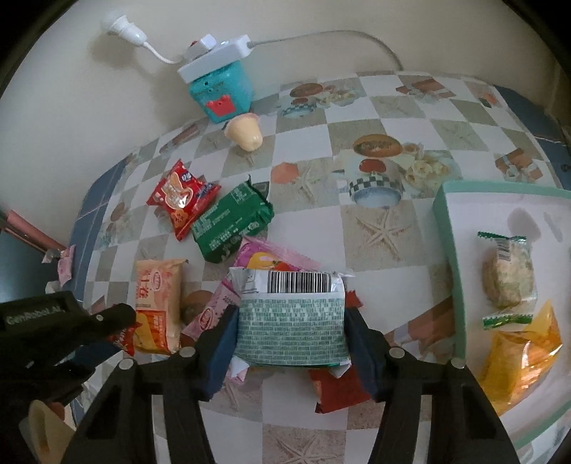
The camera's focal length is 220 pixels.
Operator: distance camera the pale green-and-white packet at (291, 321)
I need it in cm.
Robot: 10.5 centimetres.
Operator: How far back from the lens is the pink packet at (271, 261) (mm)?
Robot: 153 millimetres.
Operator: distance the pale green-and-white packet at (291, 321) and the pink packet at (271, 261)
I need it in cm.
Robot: 5.7 centimetres.
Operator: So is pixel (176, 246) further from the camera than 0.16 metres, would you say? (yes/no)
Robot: Yes.
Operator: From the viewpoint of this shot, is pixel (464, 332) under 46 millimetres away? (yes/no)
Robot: No.
